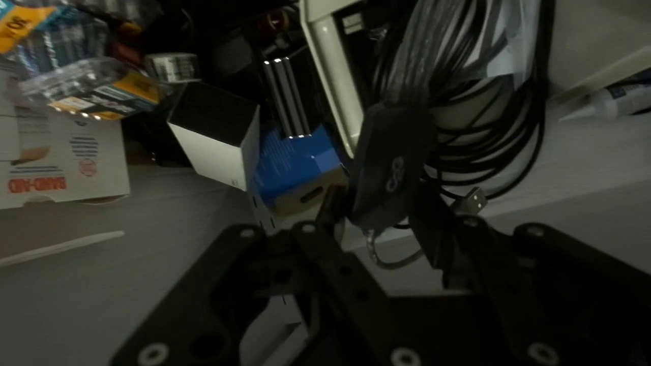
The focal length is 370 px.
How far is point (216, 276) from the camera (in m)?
0.094
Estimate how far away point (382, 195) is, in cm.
15.6
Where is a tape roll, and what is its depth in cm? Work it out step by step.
Location: (173, 67)
Endpoints: (172, 53), (173, 83)
Size in the image = √((173 − 172)² + (83 − 53)²) = 30 px
Real size ≈ 2.3 cm
Distance from the camera = focal length × real size / size in the image = 370 × 2.3 / 30 = 28.4 cm
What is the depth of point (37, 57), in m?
0.223
